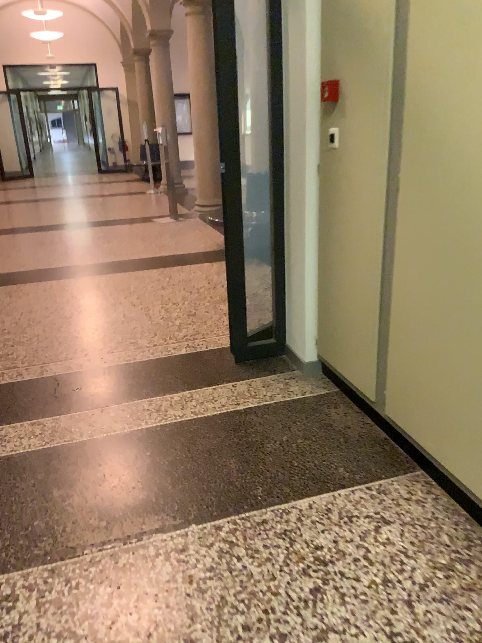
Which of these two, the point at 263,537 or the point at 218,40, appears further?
the point at 218,40

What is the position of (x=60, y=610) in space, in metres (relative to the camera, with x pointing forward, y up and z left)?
(1.66, -0.92, 0.56)

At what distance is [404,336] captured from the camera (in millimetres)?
2148

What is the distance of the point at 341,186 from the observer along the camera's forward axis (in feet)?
8.14

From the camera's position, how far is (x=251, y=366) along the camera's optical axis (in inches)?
124

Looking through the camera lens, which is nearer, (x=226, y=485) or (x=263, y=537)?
(x=263, y=537)

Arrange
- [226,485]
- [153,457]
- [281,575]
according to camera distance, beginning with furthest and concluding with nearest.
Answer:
[153,457]
[226,485]
[281,575]

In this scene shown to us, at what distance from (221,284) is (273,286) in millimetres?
1491

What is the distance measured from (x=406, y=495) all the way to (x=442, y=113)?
139 centimetres

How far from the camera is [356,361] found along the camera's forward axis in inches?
103

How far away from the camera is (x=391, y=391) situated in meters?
2.32

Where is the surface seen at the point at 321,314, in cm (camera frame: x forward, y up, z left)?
(292, 0, -45)

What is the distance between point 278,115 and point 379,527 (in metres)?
2.04

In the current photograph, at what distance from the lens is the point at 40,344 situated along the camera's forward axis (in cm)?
363

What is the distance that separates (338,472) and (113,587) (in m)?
0.98

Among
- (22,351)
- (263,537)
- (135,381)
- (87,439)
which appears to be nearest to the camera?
(263,537)

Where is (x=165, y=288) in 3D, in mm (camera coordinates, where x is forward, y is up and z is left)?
(4645, 223, 646)

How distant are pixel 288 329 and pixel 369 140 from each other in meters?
1.36

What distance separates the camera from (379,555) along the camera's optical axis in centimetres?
180

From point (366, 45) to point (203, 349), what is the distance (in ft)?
6.56

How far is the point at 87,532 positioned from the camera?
6.40ft

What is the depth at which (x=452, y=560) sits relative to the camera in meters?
1.77

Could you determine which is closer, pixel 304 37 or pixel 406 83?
pixel 406 83
